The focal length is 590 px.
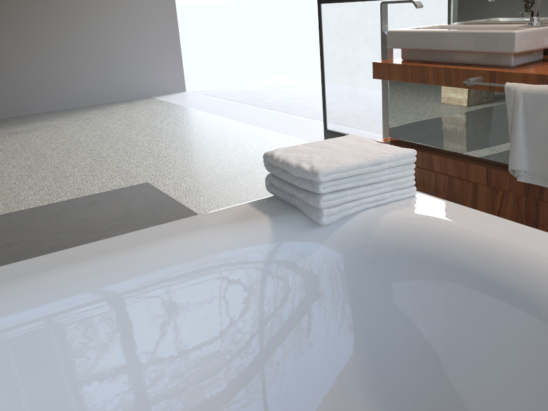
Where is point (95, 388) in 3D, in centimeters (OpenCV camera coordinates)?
(-38, 38, 125)

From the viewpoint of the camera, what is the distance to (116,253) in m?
1.35

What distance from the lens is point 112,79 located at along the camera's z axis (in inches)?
277

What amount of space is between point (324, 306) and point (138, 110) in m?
5.31

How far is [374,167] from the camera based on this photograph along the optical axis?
1.47m

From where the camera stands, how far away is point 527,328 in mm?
1136

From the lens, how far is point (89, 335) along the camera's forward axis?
126 centimetres

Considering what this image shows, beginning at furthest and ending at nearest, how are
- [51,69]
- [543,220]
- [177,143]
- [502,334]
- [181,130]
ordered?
1. [51,69]
2. [181,130]
3. [177,143]
4. [543,220]
5. [502,334]

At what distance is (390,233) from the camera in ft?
4.66

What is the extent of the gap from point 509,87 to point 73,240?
2.06 m

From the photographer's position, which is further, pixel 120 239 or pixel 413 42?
pixel 413 42

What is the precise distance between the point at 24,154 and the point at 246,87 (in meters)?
3.40

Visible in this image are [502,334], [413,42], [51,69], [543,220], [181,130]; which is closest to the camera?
[502,334]

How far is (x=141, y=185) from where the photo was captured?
12.0 feet

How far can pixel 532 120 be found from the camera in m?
2.09

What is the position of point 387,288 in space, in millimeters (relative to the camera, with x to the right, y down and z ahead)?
(270, 199, 1404)

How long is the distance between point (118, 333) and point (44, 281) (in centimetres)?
19

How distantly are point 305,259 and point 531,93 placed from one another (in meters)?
1.17

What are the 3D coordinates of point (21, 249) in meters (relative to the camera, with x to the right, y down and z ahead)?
(-1.18, 0.21, 2.78)

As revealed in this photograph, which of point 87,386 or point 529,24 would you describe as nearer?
point 87,386

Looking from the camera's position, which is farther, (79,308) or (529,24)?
(529,24)

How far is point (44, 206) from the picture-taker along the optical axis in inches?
134

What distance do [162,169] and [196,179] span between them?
40cm
